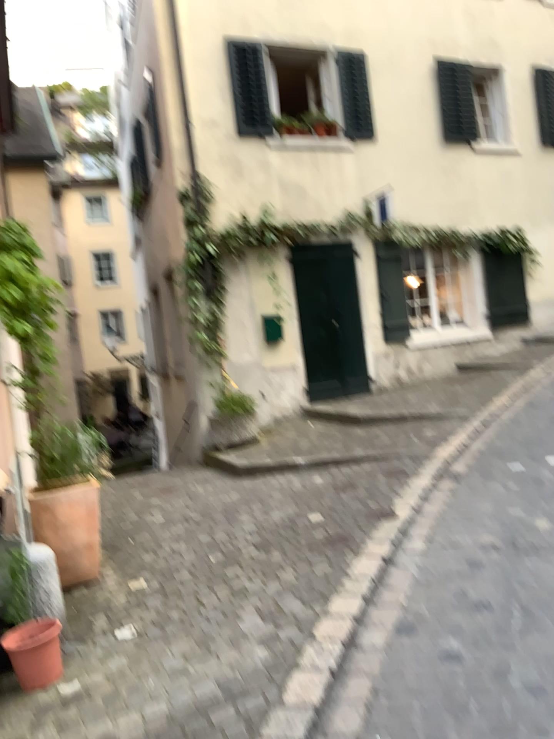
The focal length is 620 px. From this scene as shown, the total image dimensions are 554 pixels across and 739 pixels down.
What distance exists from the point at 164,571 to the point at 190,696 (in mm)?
1493

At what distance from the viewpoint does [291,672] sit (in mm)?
2492

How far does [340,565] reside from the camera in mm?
3477

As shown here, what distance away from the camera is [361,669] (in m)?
2.50

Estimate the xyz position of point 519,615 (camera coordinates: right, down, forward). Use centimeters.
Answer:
(106, 109, 273)

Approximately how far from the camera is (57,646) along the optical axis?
9.41 feet

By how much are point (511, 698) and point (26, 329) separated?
3367mm

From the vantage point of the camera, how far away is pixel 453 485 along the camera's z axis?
457 centimetres

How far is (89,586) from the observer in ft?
12.8

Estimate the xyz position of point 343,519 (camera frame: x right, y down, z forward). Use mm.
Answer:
(442, 1032, 4199)

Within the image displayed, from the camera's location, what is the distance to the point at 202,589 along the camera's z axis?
11.6 feet

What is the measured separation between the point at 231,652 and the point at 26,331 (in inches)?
96.0

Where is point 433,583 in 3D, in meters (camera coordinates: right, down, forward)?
(0.79, 1.10, 3.15)

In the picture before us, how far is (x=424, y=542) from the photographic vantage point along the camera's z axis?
144 inches

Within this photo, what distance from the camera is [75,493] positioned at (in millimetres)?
3918
